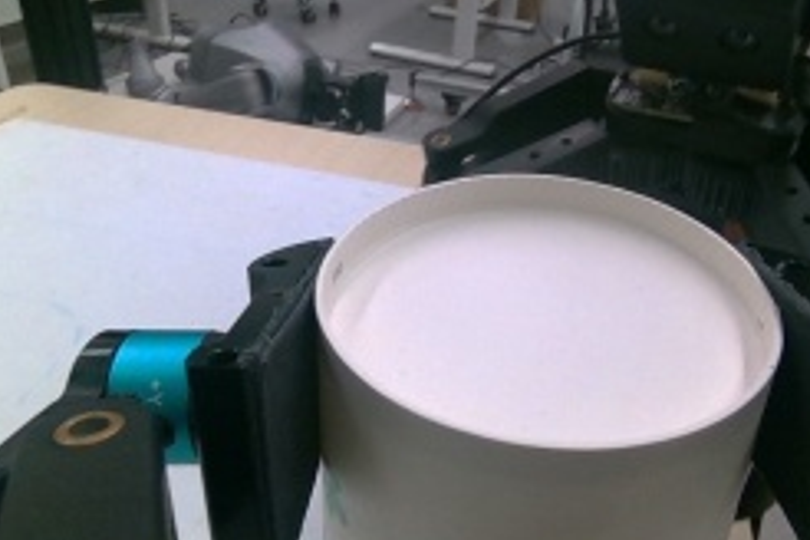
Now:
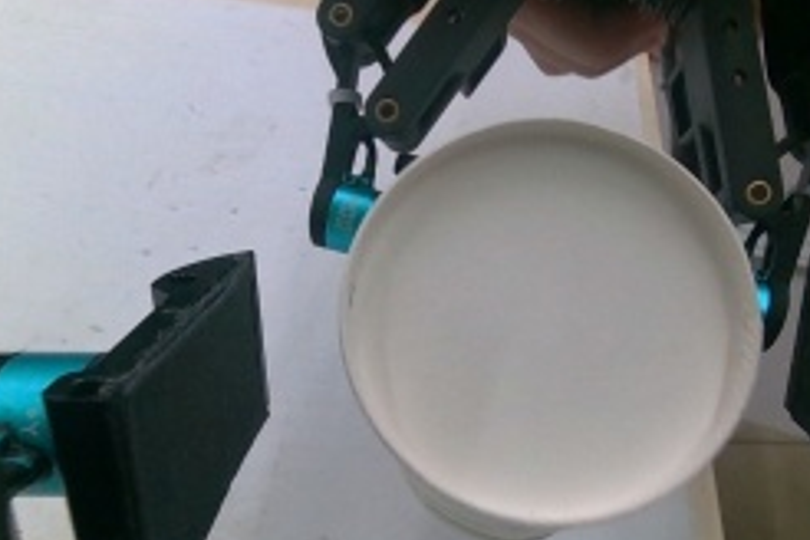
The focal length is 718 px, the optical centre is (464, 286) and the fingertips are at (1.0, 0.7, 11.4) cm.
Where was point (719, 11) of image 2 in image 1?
[778, 185]
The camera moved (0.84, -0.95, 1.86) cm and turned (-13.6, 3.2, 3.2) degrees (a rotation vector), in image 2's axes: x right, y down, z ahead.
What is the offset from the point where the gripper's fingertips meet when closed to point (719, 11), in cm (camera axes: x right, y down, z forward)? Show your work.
Match in image 1: (778, 185)
Lens distortion: small, but the shift is too small to rely on once the turn is undone
Depth ~ 14.6 cm
Right of the camera = (x - centre x) * depth / focal length = (719 - 464) * 14.6 / 718 = 5.2 cm
Down from the camera = (y - centre y) * depth / focal length = (11 - 286) * 14.6 / 718 = -5.6 cm
Offset = (right, down, depth) - fingertips = (5.2, -5.6, 14.6) - (1.0, 0.7, 11.4) = (4.2, -6.3, 3.2) cm
Between the fingers? no
